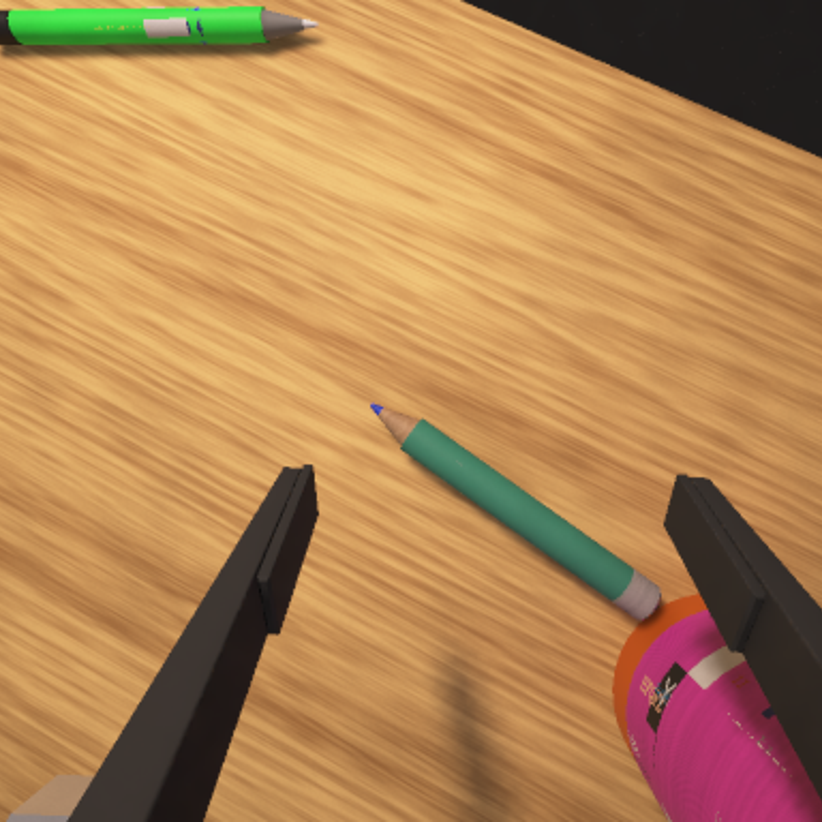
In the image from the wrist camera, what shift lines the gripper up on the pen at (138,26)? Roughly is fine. 0.12 m left; 0.09 m up.
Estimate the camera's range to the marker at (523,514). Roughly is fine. 0.17 m.
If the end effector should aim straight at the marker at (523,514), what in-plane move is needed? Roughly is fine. 0.02 m right; 0.04 m down.
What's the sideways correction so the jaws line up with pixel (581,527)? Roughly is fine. 0.04 m right.
